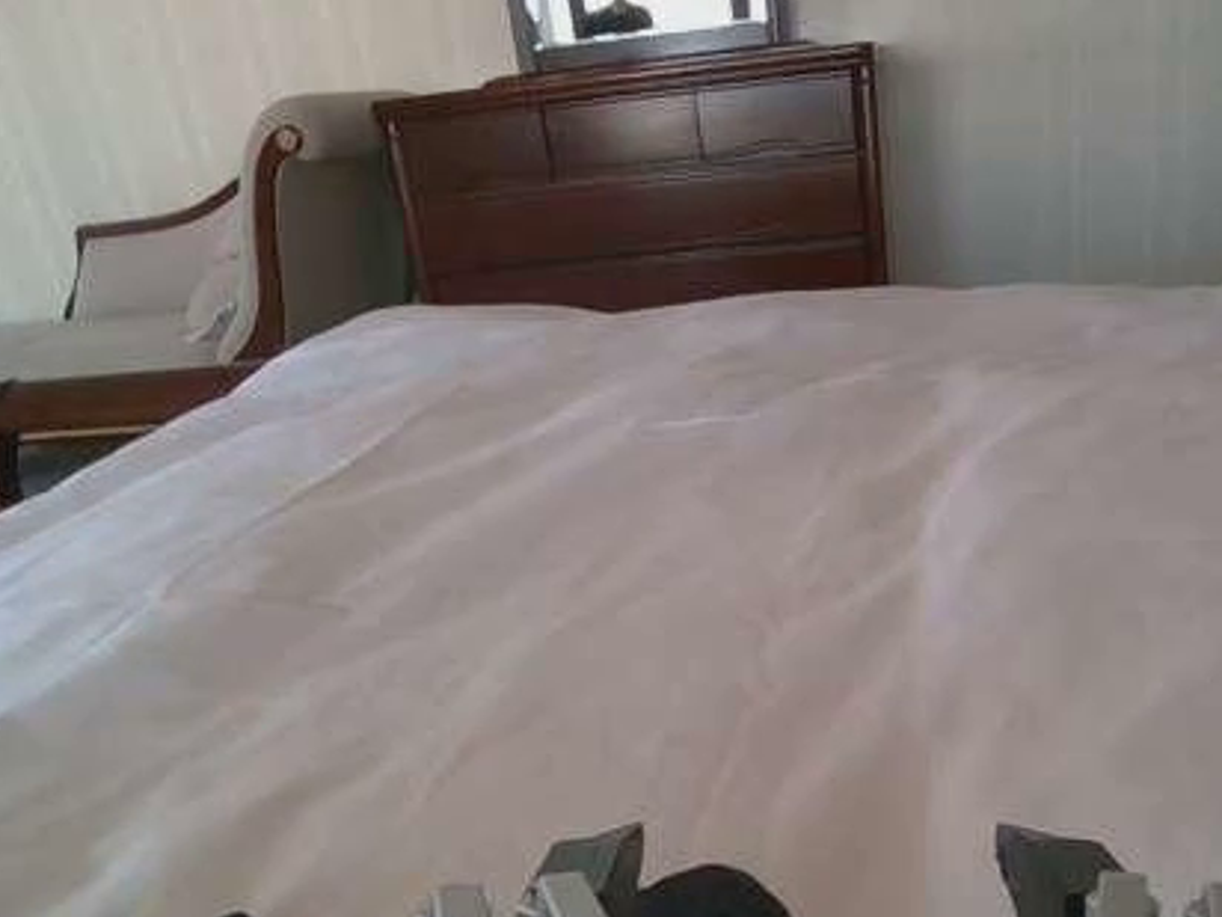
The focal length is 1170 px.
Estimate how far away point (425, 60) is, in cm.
306.4
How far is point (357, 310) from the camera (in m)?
2.921
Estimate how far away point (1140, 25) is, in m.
2.834
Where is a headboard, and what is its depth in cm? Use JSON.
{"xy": [686, 179], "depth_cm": 265.3}
